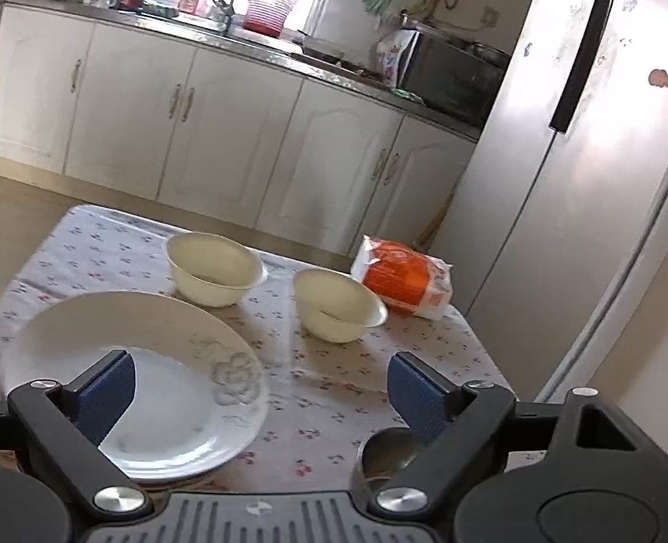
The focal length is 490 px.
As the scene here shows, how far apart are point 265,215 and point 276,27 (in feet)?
2.71

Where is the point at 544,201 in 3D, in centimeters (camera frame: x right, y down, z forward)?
(48.2, -15.0, 99.8)

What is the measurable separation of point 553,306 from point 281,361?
2.183ft

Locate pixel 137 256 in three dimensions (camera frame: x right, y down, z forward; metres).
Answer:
(-0.215, -0.015, 0.491)

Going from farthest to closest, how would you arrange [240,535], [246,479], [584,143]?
1. [584,143]
2. [246,479]
3. [240,535]

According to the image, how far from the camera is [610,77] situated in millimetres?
807

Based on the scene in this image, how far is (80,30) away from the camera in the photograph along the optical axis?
135.7cm

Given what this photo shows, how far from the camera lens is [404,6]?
188.3 cm

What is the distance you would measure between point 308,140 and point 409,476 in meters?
1.67

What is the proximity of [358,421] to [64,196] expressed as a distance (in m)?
1.59

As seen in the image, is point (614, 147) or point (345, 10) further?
point (345, 10)

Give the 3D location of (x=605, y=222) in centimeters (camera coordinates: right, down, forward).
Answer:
(51.0, -8.1, 78.1)

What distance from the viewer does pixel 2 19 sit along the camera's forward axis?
4.074ft

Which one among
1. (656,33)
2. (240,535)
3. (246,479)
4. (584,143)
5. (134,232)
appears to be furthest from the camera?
(584,143)

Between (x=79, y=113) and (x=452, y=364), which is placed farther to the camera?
(x=79, y=113)

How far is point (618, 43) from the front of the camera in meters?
0.78

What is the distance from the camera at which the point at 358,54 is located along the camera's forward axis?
1.95 meters

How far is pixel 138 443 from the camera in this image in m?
0.27

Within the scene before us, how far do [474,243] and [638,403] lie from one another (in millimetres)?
810

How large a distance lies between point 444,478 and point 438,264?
592mm

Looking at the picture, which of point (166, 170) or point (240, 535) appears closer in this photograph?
point (240, 535)

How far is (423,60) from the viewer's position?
1697 millimetres

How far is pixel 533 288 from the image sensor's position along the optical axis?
0.97 m
